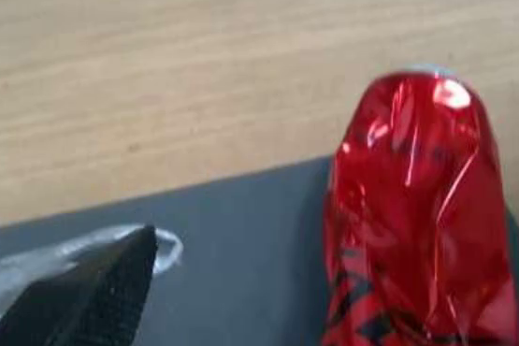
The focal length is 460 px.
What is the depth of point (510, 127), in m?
0.255
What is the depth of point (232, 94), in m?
0.263
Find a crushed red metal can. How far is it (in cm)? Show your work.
Pixel: (418, 295)
Edges: (330, 288), (516, 305)
Apparent size = sqrt((516 - 330)^2 + (305 - 288)^2) = 187 px
Real size ≈ 6.5 cm
Distance from the camera = focal length * real size / apparent size = 460 * 6.5 / 187 = 16.0 cm
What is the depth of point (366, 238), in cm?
15.7
